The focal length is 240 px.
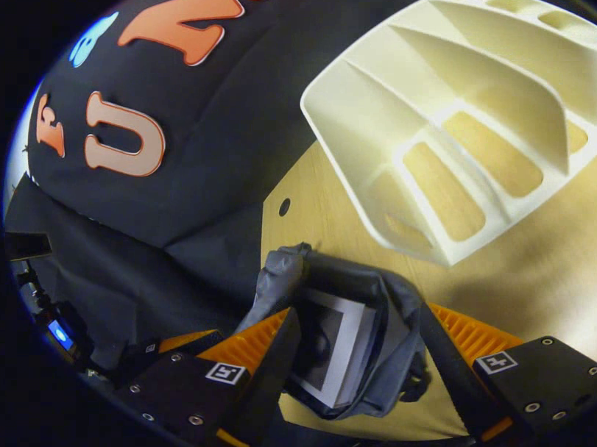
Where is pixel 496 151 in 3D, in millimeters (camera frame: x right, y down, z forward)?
(220, -94, 184)

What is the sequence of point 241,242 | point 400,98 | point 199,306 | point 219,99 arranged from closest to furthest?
point 400,98 < point 219,99 < point 199,306 < point 241,242

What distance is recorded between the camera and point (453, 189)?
0.227 m

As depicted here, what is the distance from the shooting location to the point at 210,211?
0.801 meters

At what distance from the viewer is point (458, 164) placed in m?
0.227

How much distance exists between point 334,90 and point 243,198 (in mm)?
579

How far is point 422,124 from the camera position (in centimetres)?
28.1

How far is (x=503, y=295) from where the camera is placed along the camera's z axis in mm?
145

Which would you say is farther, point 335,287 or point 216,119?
point 216,119

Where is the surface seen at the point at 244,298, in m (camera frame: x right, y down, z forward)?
(-0.246, 0.368, 0.963)

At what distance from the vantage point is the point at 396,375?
0.168 metres

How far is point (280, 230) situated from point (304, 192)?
130mm

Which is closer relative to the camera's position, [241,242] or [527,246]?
[527,246]

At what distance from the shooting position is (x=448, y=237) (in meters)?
0.217

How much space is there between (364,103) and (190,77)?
1.302ft

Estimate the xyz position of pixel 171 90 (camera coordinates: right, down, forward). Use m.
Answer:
(-0.314, -0.326, 0.393)

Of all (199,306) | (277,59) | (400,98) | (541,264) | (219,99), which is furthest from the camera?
(199,306)

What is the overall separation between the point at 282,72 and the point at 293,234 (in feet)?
1.368

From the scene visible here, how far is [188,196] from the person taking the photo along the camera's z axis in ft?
2.340

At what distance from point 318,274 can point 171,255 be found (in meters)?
0.806

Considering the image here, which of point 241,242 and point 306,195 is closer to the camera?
point 306,195

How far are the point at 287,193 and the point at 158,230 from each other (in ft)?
1.918

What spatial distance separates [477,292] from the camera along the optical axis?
16.9 cm
